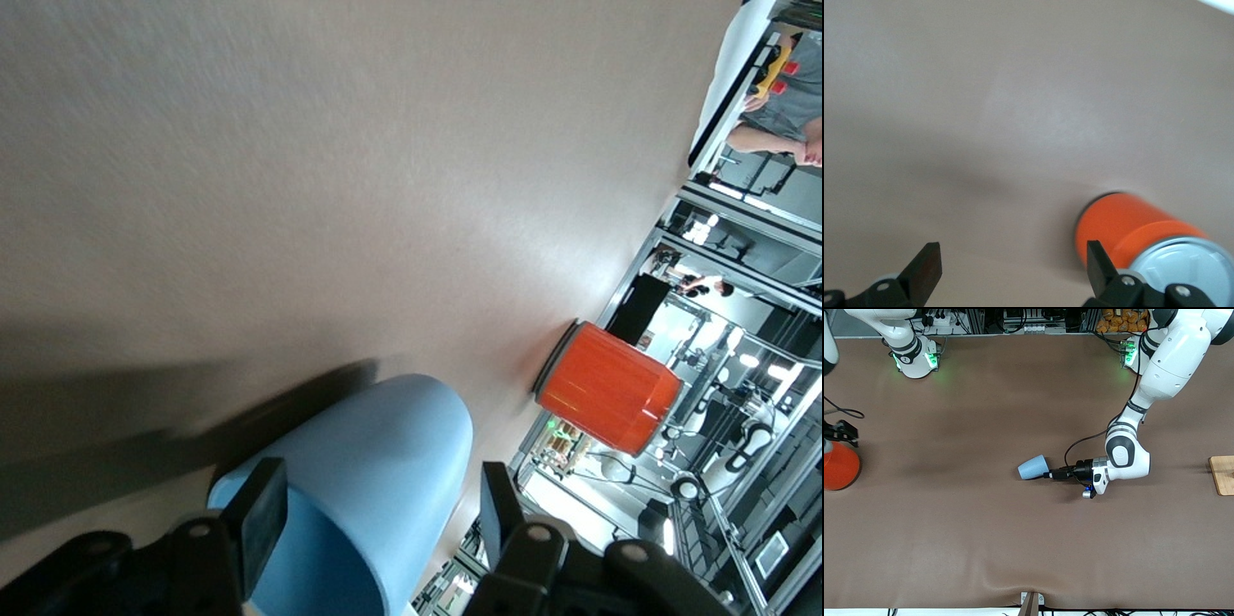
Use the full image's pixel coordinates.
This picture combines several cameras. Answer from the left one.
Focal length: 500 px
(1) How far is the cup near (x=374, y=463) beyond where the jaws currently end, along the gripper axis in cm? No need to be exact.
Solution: 1
